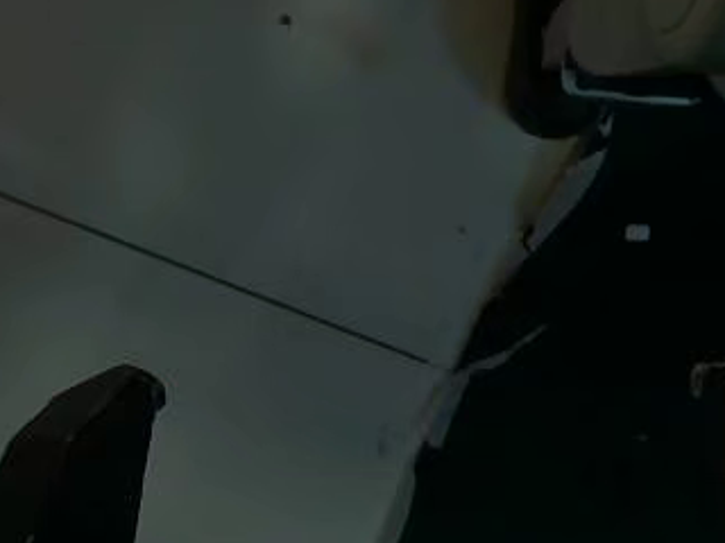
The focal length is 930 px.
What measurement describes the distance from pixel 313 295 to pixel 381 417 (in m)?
0.12

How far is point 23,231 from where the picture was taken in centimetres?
69.3

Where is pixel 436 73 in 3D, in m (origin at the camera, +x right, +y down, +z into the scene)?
(0.048, -0.128, 0.600)

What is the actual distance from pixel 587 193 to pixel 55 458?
59.9cm

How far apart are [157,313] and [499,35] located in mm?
323

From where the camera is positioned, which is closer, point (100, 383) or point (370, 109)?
point (100, 383)

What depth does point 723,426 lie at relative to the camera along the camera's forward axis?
10.6cm

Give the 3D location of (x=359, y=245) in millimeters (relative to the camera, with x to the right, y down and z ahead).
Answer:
(-2, -18, 657)

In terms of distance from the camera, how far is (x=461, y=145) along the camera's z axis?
61.7 centimetres

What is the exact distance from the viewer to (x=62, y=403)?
9.5 cm

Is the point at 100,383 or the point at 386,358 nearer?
the point at 100,383

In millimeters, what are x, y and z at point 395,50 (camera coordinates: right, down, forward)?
(21, -142, 598)

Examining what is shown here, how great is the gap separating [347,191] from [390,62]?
0.09 metres

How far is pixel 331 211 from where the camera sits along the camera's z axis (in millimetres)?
649

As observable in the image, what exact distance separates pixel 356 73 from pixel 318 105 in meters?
0.03

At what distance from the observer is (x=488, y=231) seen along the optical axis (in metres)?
0.64

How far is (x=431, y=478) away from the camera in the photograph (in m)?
0.74

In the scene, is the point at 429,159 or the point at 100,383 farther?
the point at 429,159

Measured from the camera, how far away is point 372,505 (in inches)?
29.65

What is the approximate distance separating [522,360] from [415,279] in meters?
0.11

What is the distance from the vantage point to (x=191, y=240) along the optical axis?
0.68 m
